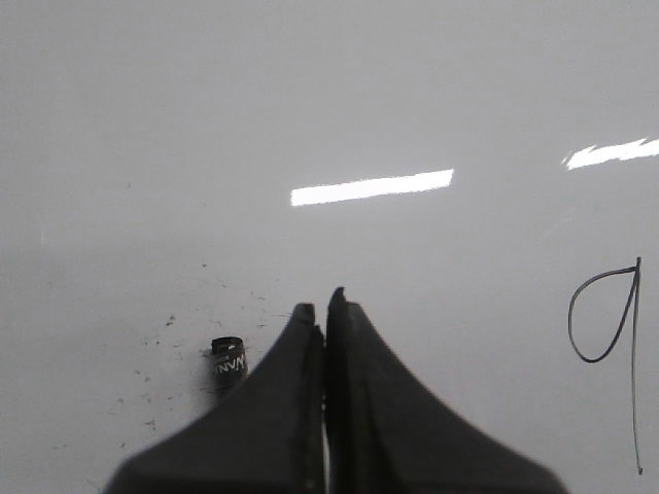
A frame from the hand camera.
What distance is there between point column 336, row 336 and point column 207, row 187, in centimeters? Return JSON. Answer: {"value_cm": 23.4}
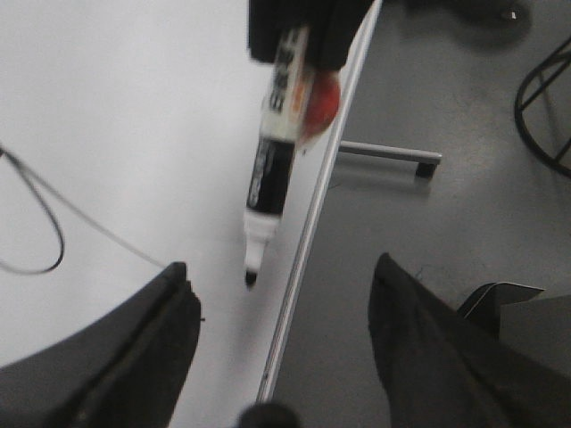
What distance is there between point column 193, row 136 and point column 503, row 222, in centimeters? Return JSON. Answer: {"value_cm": 124.4}
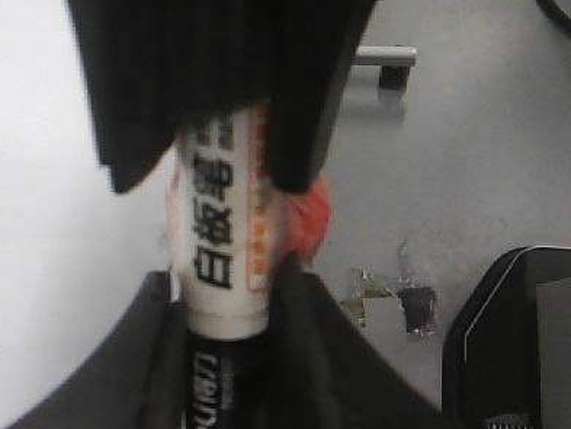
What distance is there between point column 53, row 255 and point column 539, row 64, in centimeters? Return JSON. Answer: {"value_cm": 133.7}
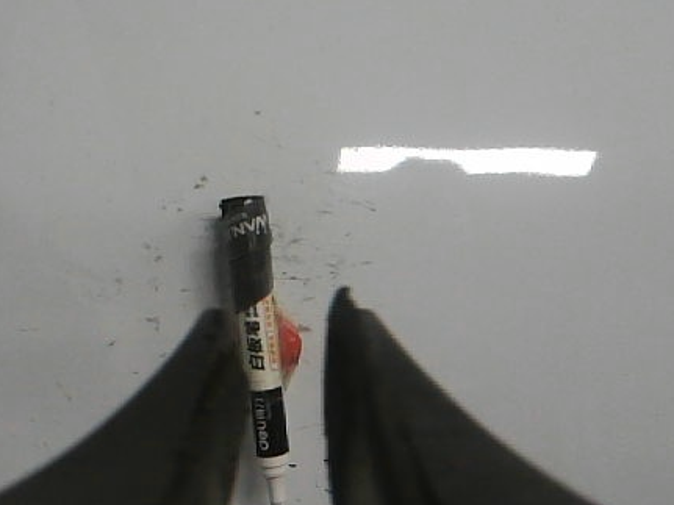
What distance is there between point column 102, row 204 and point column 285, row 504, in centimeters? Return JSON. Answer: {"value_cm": 16.5}
